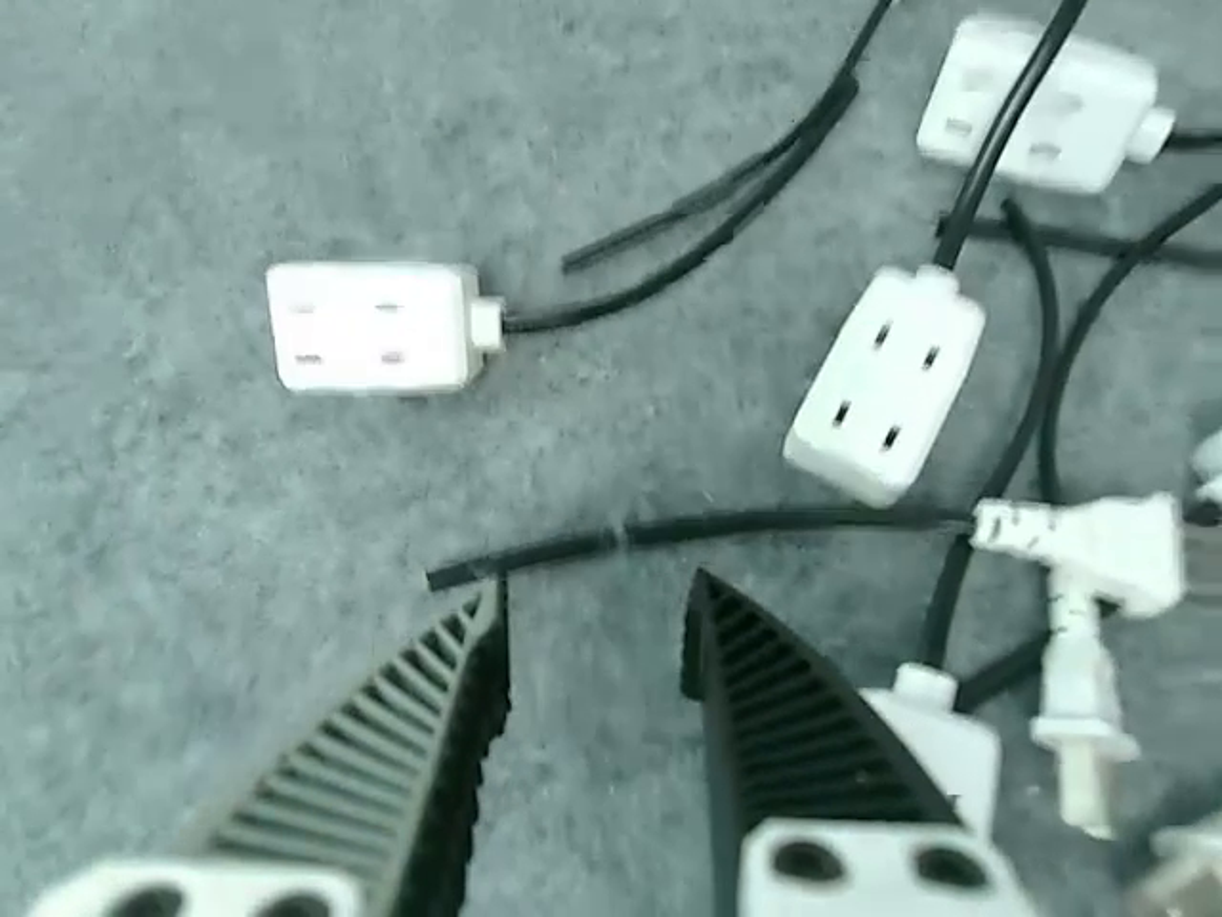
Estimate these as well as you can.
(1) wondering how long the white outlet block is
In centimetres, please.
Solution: It's 5.7 centimetres long.
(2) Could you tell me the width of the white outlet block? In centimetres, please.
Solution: 3.2 centimetres or so.
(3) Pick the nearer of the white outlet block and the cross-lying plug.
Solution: The cross-lying plug.
